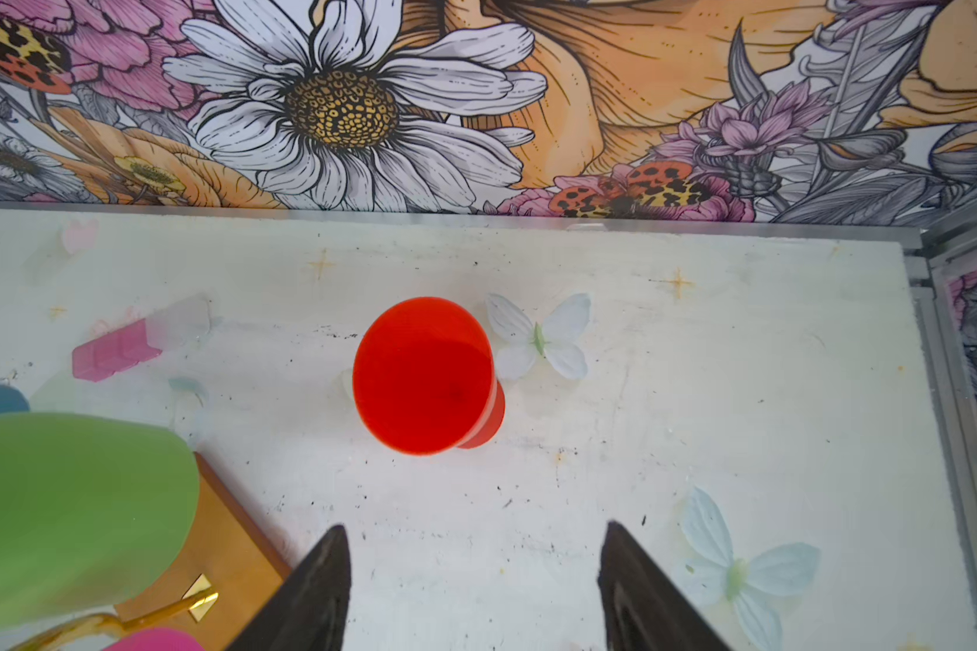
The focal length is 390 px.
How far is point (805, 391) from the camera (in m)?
0.345
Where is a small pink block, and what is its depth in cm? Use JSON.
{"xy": [114, 352], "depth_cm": 41.2}
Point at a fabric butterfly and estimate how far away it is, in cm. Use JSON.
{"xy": [534, 340], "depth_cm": 38.4}
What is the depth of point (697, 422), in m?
0.348
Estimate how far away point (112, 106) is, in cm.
35.5
